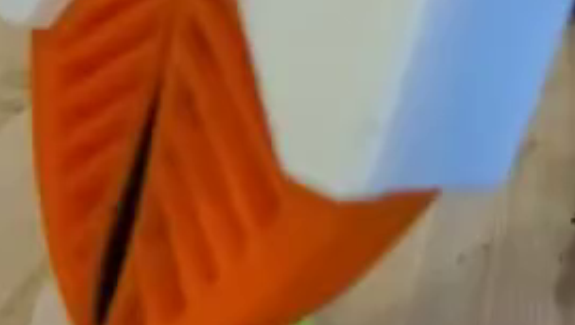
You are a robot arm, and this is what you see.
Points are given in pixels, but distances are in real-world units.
(1) Between the spot at pixel (514, 31) and the spot at pixel (204, 208), how far is it? Round it.
Solution: Estimated: 5 cm.
(2) please estimate depth for the spot at pixel (129, 315)
Round it.
Solution: That's 14 cm.
(3) What's the depth to the spot at pixel (569, 240)? Round it.
Solution: It's 48 cm away.
(4) Quick one: depth of the spot at pixel (204, 208)? Round it.
Solution: The camera is 12 cm from the spot at pixel (204, 208).
(5) How far into the scene is the spot at pixel (514, 31), counting from the camera? Round it.
Solution: The depth is 10 cm.
